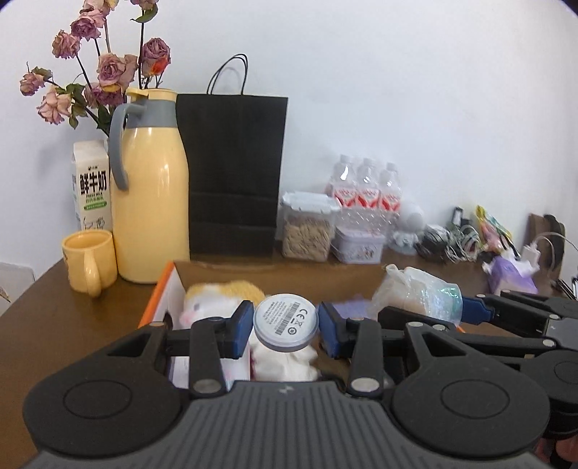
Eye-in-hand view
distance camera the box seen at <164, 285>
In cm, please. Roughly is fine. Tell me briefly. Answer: Somewhere near 29 cm.
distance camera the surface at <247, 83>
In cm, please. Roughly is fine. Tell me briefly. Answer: Somewhere near 54 cm.
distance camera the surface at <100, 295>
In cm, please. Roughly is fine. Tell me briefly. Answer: Somewhere near 34 cm.
